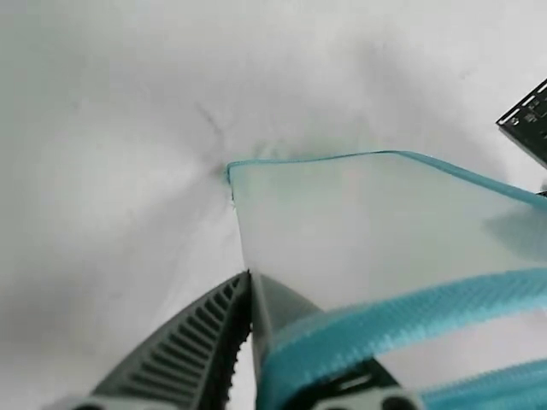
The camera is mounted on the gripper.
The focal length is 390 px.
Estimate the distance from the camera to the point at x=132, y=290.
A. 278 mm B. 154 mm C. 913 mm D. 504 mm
A
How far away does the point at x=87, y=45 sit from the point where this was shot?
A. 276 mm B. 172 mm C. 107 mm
A
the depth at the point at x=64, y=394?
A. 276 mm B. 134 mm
A
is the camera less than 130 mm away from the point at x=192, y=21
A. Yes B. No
B
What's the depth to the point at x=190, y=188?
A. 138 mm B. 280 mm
B
